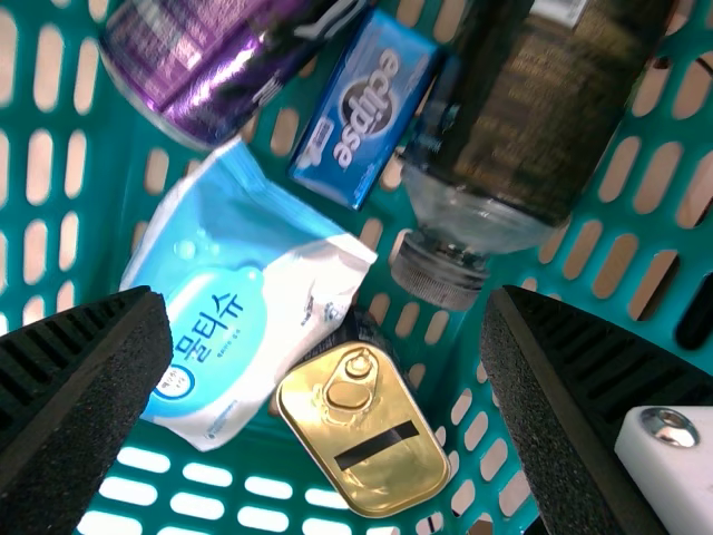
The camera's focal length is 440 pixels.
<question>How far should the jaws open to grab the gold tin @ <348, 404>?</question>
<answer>That'd be about 55 mm.</answer>
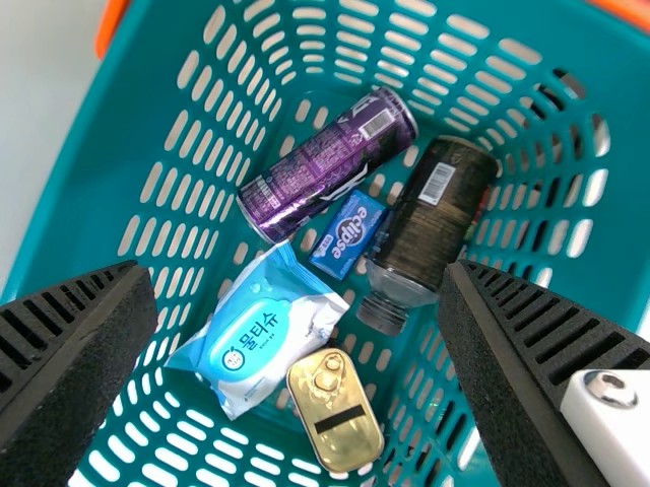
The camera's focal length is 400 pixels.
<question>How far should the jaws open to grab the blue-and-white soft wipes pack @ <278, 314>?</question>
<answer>That'd be about 80 mm.</answer>
